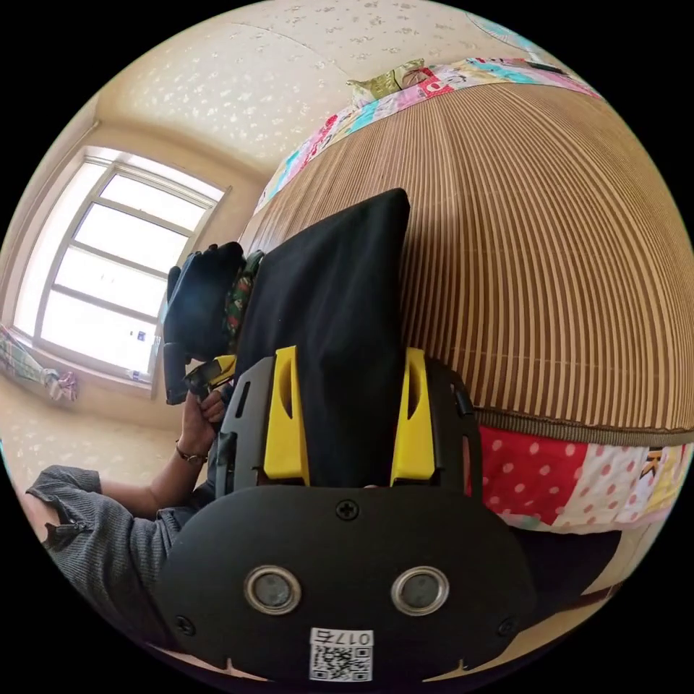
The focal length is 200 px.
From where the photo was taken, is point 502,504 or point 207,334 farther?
point 207,334

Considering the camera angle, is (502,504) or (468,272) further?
(468,272)

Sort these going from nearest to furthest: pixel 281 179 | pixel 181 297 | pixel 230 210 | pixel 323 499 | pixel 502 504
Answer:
pixel 323 499
pixel 502 504
pixel 181 297
pixel 281 179
pixel 230 210

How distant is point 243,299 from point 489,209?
0.715 metres

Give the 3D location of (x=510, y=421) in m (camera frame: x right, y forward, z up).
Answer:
(0.148, 0.142, -0.059)

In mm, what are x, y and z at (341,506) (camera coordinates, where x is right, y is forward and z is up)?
(-2, 46, -41)

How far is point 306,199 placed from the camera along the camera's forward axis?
1.897 feet

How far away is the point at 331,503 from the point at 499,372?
0.190 metres

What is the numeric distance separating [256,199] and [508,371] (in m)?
2.529

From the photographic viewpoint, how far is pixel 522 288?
0.511 feet

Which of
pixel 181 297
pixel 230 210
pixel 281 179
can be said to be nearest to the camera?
pixel 181 297

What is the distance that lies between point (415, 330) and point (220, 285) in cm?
66.9

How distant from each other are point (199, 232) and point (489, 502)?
8.158ft

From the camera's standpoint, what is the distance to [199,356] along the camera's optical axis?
58.6cm

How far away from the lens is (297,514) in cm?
4.4

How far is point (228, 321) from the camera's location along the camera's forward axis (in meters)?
0.622

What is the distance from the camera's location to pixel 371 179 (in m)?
0.371

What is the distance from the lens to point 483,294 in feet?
0.604

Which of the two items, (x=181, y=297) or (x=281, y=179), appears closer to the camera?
(x=181, y=297)

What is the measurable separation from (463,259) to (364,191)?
0.330 m

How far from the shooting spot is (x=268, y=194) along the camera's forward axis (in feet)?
3.874

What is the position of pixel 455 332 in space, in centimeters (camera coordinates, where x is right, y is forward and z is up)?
(11.4, 19.6, 2.5)

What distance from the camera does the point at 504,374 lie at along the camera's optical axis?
15.7cm
